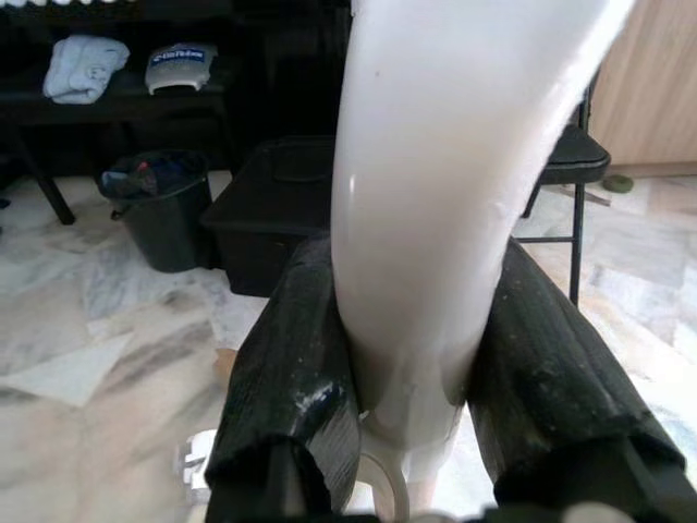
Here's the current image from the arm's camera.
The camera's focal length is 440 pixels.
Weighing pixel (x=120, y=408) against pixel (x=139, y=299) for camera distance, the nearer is pixel (x=120, y=408).
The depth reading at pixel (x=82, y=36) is 1.200 metres.
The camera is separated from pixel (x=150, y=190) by 1.119 metres.
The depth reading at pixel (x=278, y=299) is 0.065 metres.
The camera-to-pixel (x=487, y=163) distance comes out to 0.066 metres.
